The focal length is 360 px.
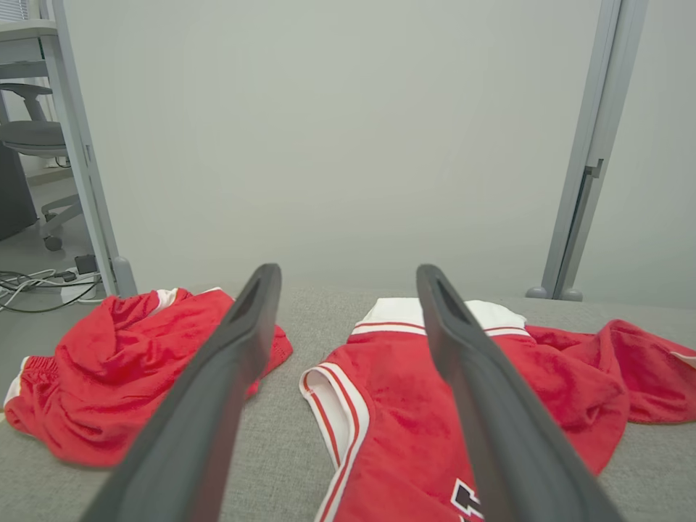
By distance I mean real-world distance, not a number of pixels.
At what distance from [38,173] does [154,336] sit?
3010mm

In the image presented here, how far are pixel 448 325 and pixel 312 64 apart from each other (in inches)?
25.83

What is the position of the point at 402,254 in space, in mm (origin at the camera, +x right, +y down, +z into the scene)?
(112, -14, 737)

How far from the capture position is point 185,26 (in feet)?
2.057

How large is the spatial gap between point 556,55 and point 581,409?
56.9 cm

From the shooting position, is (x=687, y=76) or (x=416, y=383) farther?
(x=687, y=76)

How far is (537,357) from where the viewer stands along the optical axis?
0.264m

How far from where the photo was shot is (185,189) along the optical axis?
2.496 ft

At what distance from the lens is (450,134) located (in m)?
0.628

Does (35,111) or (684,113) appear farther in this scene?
(35,111)

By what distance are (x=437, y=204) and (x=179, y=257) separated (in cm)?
59.4

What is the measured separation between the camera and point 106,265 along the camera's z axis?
3.013 ft

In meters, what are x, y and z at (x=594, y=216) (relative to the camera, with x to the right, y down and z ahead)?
(0.462, -0.083, 0.645)

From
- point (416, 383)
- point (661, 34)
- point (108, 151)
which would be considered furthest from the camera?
point (108, 151)

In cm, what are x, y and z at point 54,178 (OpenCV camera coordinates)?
(-212.0, -59.5, 253.9)

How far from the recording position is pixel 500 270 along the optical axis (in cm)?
71.6

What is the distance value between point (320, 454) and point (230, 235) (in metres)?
0.628

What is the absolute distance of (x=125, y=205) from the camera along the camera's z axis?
31.66 inches

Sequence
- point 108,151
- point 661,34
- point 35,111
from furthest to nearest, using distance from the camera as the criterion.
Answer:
point 35,111, point 108,151, point 661,34

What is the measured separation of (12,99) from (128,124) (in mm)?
1485

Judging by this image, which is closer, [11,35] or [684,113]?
[684,113]

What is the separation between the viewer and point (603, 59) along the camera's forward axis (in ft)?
1.785

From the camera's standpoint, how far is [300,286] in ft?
1.583
